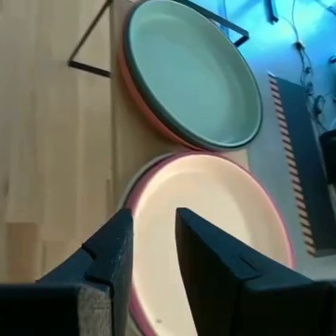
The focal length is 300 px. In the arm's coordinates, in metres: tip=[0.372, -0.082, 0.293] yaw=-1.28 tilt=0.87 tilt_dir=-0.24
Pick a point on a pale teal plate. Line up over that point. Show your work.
Pale teal plate: pixel (193, 76)
Going straight down, the gripper lands at: (7, 262)
Offset right in the picture: about 0.151 m
Offset up in the picture: about 0.209 m
Picture right, in the arm's axes = (cos(yaw), sin(yaw)) = (cos(-1.28), sin(-1.28)) = (0.287, -0.958)
Picture up, in the arm's axes = (-sin(yaw), cos(yaw)) = (0.958, 0.287)
Move = offset right * picture right + offset up * picture up = 0.151 * (0.287, -0.958) + 0.209 * (0.958, 0.287) = (0.244, -0.085) m
Target = tip + move = (0.372, -0.082) + (0.244, -0.085) = (0.616, -0.167) m
Length of the move = sqrt(0.244^2 + (-0.085)^2) = 0.258 m
Lined up before moving (within 0.02 m)? 0.258 >= 0.02, so no
